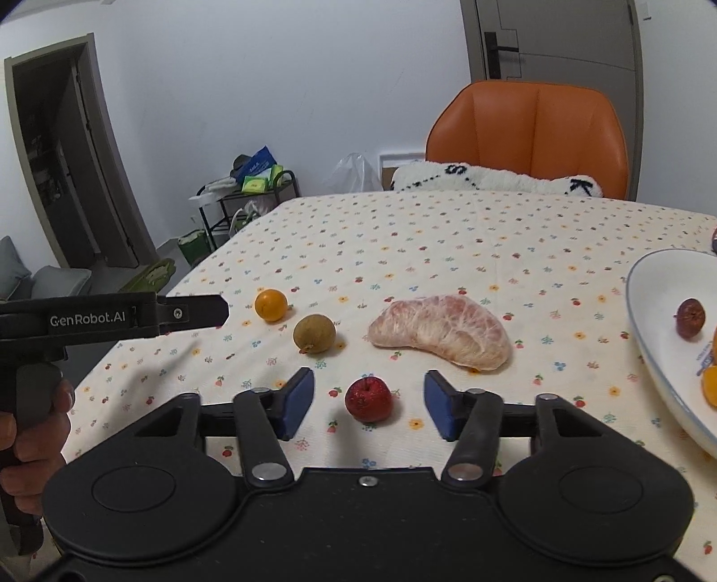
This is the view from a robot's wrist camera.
Input: Say which is more distant from the camera: the floral tablecloth at 448,233 or the small red fruit at 369,399.
Output: The floral tablecloth
Input: depth from camera for pixel 494,415
Output: About 8.1 cm
Input: Pick the nearer of pixel 444,180 and pixel 516,309.
Output: Pixel 516,309
Input: Estimate the distance between the camera and pixel 521,32.
Output: About 104.7 cm
